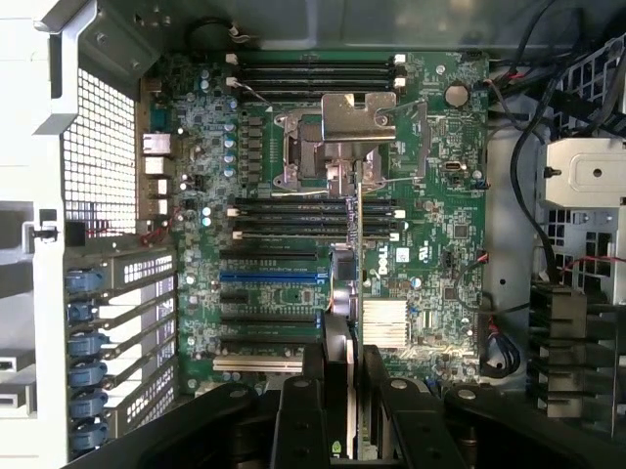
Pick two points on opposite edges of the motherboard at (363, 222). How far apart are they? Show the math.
True size ≈ 28.5 cm
Edges: (174, 222), (484, 222)
Size in pixels = 484 - 174 = 310 px
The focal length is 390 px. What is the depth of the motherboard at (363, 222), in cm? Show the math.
Distance = focal length * true size / size in pixels = 390 * 28.5 / 310 = 35.9 cm
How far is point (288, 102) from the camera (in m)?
0.349
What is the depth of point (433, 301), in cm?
35.4
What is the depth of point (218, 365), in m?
0.353
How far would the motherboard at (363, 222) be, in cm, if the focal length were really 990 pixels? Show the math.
Distance = focal length * true size / size in pixels = 990 * 28.5 / 310 = 91.0 cm
